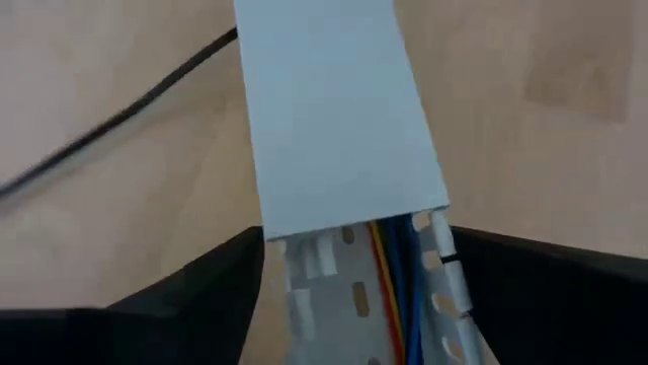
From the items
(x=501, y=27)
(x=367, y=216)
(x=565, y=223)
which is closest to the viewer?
(x=367, y=216)

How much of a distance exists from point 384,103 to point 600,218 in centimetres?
11.0

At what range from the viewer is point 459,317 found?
0.252 feet

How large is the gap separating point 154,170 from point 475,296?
0.130 m

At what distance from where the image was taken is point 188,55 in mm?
155

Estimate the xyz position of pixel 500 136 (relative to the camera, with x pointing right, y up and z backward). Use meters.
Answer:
(0.075, 0.021, -0.140)

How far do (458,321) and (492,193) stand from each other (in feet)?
0.240

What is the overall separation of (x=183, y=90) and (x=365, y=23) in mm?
96

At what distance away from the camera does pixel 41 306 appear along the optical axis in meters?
0.125

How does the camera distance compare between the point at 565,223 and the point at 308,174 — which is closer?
the point at 308,174

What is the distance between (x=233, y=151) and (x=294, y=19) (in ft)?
0.217

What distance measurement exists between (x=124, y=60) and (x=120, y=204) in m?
0.071

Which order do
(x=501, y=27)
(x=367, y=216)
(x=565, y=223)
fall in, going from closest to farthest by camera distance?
(x=367, y=216) < (x=565, y=223) < (x=501, y=27)

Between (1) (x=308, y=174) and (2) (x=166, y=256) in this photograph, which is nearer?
(1) (x=308, y=174)

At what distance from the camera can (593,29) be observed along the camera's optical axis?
153mm

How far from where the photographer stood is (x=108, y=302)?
4.93 inches

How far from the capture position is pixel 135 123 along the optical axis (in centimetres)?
14.6

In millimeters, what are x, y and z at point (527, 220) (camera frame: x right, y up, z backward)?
(80, -14, -130)

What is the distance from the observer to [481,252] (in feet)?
0.246

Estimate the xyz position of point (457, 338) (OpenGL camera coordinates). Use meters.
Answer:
(0.031, -0.036, -0.077)

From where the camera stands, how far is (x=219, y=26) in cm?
15.9

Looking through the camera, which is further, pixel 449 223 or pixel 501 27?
pixel 501 27

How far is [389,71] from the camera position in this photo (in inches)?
3.46
